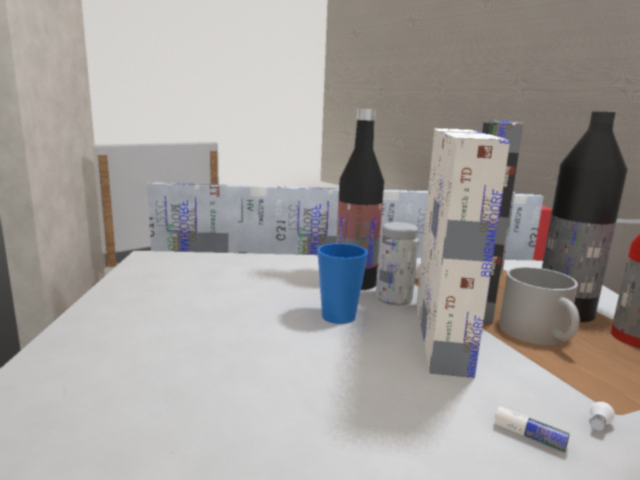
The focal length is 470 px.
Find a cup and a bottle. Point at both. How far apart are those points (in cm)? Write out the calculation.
Cup: pixel (340, 280), depth ~ 65.9 cm
Bottle: pixel (586, 212), depth ~ 68.0 cm
Gap across the image ~ 36.8 cm
Depth gap = 68.0 - 65.9 = 2.1 cm
Distance = sqrt(gap across the image**2 + depth gap**2) = sqrt(36.8**2 + 2.1**2) = 36.9 cm
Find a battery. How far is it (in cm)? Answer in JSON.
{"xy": [532, 429], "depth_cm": 45.3}
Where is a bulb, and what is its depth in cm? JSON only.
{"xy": [601, 415], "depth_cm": 47.4}
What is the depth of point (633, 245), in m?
0.645
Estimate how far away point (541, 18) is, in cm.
396.0
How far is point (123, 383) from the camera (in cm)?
52.3
